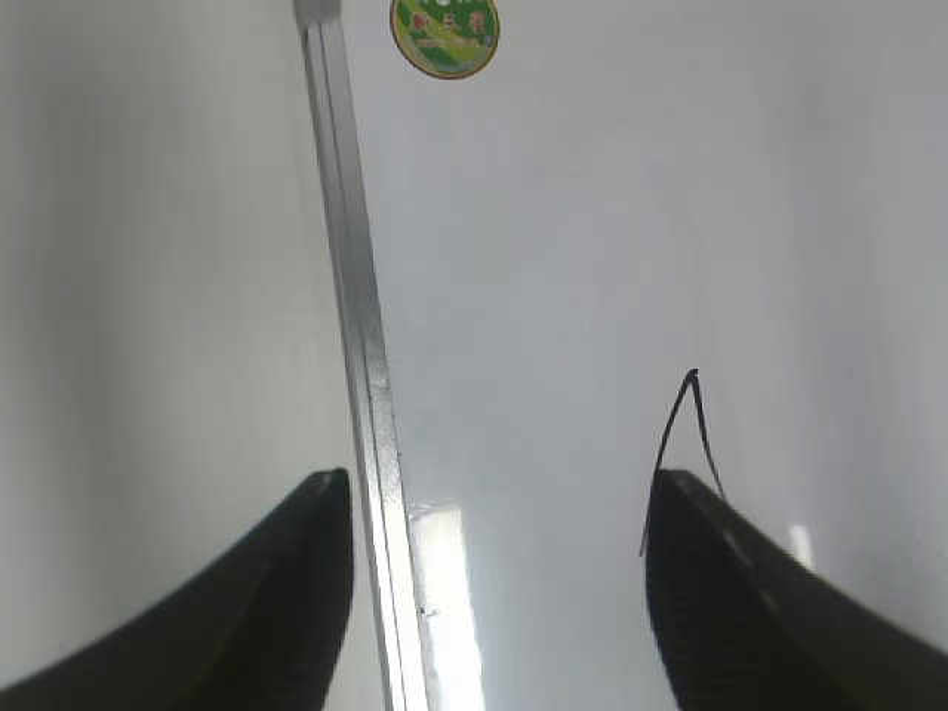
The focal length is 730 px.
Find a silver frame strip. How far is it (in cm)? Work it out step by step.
Location: (406, 645)
Endpoints: (347, 357), (384, 352)
Apparent size = √((384 − 347)² + (357 − 352)²) = 37 px
Physical size ≈ 1.8 cm
Distance from the camera = focal length × physical size ÷ apparent size = 730 × 1.8 ÷ 37 = 35.5 cm
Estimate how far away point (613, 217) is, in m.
0.39
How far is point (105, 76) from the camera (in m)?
0.33
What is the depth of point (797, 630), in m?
0.07
